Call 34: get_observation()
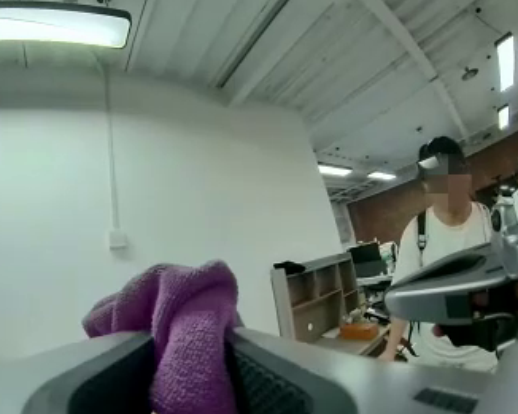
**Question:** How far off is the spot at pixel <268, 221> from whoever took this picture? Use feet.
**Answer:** ~5.7 feet.

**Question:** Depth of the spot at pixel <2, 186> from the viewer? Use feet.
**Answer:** ~2.4 feet.

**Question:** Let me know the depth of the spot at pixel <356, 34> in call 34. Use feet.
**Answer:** ~5.7 feet.

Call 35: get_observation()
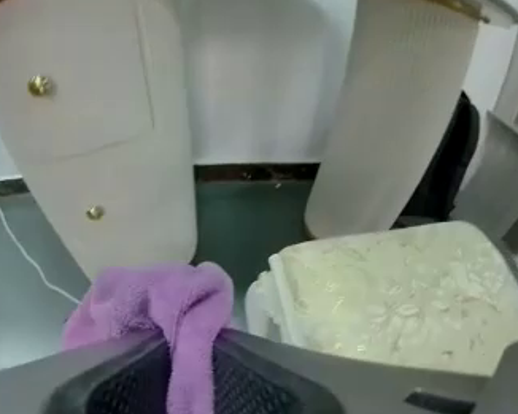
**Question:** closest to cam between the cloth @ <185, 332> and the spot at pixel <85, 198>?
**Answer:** The cloth @ <185, 332>.

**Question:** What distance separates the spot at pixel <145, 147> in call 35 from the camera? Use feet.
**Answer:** ~1.1 feet.

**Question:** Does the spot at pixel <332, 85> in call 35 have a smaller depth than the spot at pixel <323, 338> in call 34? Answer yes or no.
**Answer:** Yes.

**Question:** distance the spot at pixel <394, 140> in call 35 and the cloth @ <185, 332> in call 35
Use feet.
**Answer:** ~2.0 feet.

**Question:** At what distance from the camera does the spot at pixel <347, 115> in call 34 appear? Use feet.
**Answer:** ~9.4 feet.

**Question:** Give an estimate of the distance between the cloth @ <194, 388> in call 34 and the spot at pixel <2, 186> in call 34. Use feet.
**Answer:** ~4.5 feet.

